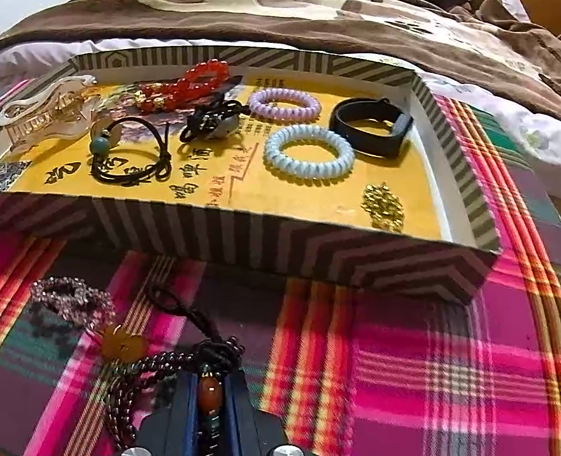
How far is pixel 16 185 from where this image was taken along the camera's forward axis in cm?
20.1

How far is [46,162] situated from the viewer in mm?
220

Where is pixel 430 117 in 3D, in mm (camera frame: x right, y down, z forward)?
(113, -84, 257)

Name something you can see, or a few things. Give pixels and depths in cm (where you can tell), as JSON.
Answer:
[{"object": "yellow pendant", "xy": [124, 346], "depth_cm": 12.5}, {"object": "red bead bracelet", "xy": [195, 83]}, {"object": "light blue coil hair tie", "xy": [309, 153]}, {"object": "shallow striped tray", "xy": [210, 239], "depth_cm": 15.2}, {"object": "lilac coil hair tie", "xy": [285, 104]}, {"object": "teal bead", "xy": [100, 146], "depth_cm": 21.5}]

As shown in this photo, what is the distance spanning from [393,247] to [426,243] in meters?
0.01

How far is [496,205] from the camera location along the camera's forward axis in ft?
0.74

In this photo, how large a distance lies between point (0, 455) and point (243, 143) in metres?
0.21

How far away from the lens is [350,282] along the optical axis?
0.16 m

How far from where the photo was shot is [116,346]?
4.89 inches

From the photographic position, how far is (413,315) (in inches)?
6.00

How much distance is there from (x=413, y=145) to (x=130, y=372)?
0.777 feet

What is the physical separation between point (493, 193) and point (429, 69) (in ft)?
1.61

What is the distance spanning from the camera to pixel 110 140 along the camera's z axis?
22.4cm

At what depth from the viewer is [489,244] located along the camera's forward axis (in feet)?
0.48

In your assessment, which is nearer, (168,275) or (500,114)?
(168,275)

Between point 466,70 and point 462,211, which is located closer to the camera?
point 462,211

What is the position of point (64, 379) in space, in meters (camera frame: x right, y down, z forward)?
(-0.080, 0.056, 0.116)

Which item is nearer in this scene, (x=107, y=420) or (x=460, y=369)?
(x=107, y=420)
